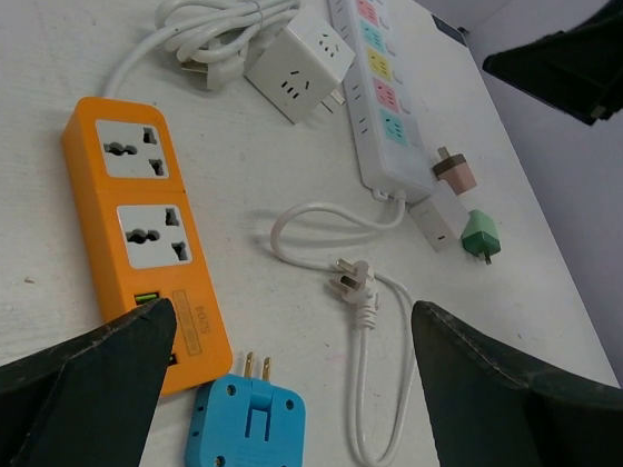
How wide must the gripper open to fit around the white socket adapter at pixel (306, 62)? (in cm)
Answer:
about 7.7 centimeters
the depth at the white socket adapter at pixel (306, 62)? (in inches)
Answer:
about 13.1 inches
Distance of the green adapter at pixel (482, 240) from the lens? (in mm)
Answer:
about 488 millimeters
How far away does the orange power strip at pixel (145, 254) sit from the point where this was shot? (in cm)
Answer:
about 21.5 centimeters
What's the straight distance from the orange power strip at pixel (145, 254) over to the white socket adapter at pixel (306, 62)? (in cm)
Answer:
about 20.6 centimeters
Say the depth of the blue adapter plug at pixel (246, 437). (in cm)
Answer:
about 23.2 centimeters
